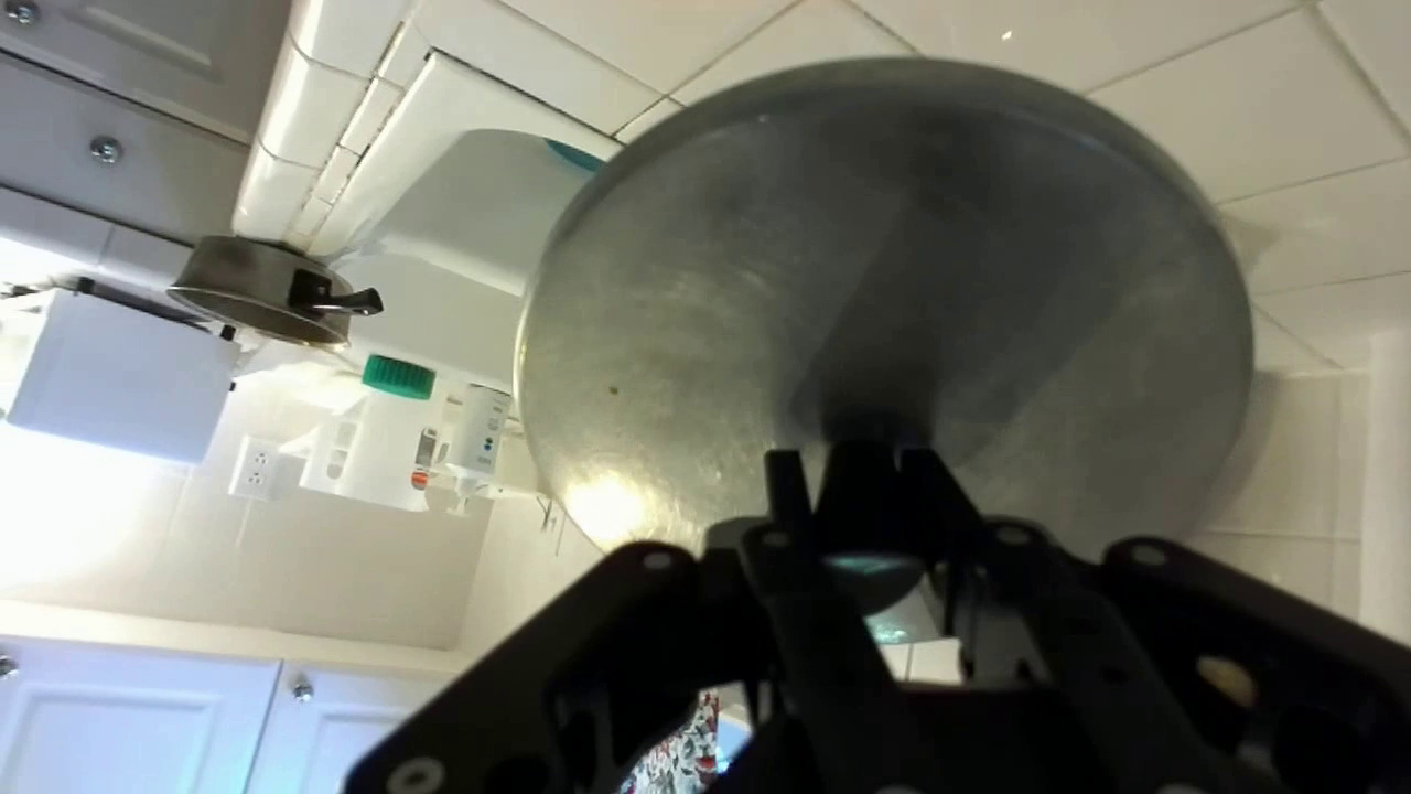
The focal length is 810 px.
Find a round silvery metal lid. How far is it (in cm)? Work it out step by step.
Location: (894, 251)
Edge pixels: (528, 300), (1248, 311)
Size in the image = √((1248 − 528)² + (311 − 300)²) = 720 px
Physical size ≈ 14.0 cm
Distance = focal length × physical size ÷ size in the image = 810 × 14.0 ÷ 720 = 15.8 cm
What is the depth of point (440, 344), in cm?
107.6
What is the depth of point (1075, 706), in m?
0.08
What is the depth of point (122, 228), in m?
1.09
